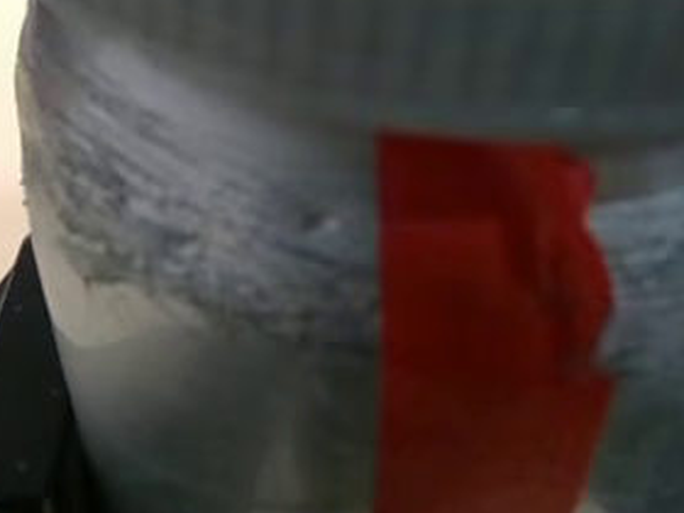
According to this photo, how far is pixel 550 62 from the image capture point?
1.95 inches

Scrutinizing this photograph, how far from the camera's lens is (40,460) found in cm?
5.9

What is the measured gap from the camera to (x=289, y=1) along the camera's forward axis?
0.048 meters

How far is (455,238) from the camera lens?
5.7 centimetres

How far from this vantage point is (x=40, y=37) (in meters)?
0.057

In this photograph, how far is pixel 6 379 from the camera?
0.064m

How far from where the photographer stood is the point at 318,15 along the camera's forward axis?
0.049m

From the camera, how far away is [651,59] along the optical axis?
0.164ft

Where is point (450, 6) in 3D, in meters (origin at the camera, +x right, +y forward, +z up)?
(0.005, 0.047, 0.012)

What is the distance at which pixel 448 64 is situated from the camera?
5.0cm
